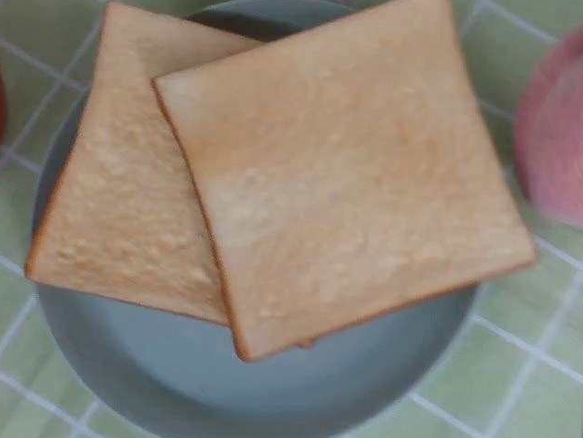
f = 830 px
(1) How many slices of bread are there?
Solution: Two slices
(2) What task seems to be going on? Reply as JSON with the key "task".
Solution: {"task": "placing or picking up bread on a plate"}
(3) What distance is the spot at x=262, y=350 from the camera at? Reply in plain English.
Solution: About 309 mm.
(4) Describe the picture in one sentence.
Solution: Overlapping slices of bread rest on a round grey plate on a green checked surface, with a pink rounded object partly visible at the right.
(5) What's the distance to the plate at x=274, y=395 from the camera position? Reply in plain English.
Solution: Around 344 mm.
